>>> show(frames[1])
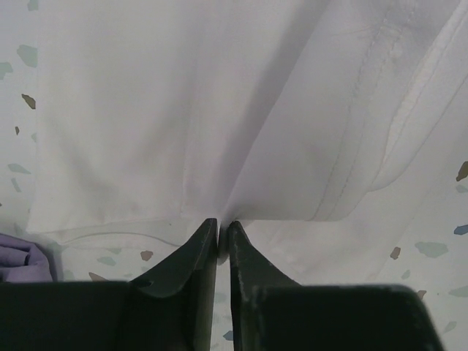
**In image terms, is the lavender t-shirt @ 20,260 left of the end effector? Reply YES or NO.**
YES.

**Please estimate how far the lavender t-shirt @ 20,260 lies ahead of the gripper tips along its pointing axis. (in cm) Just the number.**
1

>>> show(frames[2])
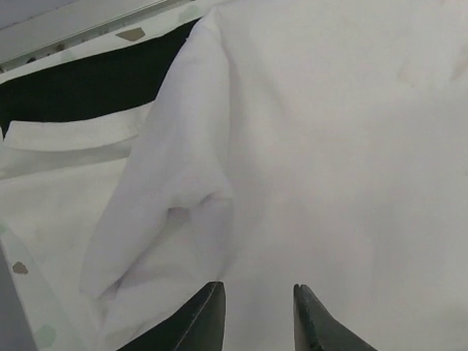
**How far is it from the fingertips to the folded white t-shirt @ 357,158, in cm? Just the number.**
8

